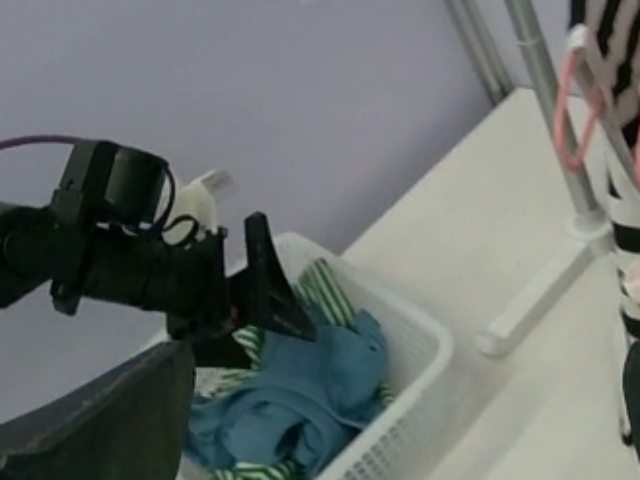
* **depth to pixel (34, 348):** 88.4 centimeters
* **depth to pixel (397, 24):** 100.7 centimeters
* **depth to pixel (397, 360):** 77.1 centimeters
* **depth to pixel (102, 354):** 92.8 centimeters
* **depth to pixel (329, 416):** 69.4 centimeters
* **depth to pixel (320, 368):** 73.6 centimeters
